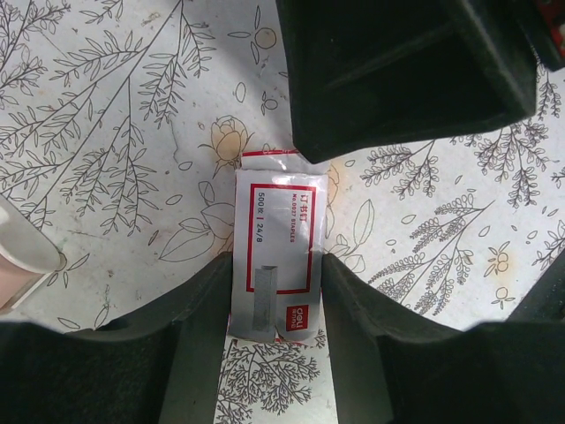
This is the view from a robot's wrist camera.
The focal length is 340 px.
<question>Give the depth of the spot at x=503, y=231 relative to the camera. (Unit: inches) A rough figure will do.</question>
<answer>6</answer>
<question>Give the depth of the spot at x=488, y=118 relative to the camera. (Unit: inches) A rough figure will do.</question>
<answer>3</answer>
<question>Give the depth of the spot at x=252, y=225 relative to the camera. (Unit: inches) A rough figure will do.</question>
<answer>5</answer>
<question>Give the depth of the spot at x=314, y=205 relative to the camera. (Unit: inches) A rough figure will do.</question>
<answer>5</answer>
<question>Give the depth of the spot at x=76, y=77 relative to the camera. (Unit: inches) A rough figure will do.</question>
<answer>6</answer>
